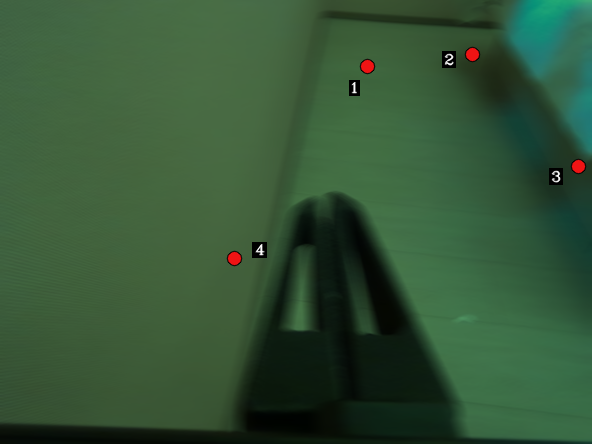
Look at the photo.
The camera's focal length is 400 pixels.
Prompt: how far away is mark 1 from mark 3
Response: 107 cm

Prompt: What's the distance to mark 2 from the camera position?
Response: 208 cm

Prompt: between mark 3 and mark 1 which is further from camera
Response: Mark 1

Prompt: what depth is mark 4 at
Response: 63 cm

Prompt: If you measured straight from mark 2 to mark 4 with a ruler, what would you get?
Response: 199 cm

